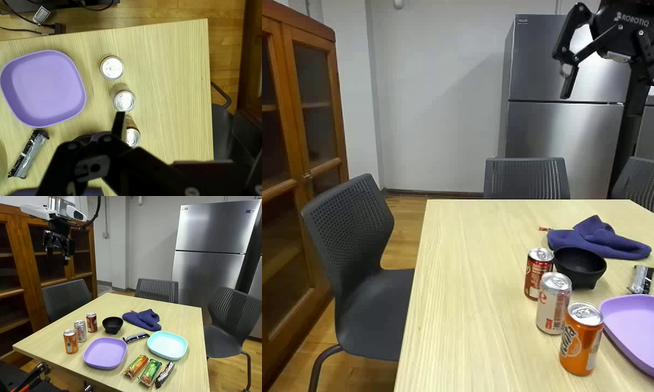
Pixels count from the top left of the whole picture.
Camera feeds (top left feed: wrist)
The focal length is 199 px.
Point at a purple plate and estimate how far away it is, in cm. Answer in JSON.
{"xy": [44, 87], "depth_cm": 51.9}
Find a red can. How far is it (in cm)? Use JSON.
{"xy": [133, 137], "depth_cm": 49.7}
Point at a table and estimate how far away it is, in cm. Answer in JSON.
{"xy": [173, 89], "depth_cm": 60.6}
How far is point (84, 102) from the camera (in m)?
0.524
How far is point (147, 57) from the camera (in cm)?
56.6
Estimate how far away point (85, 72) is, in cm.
53.8
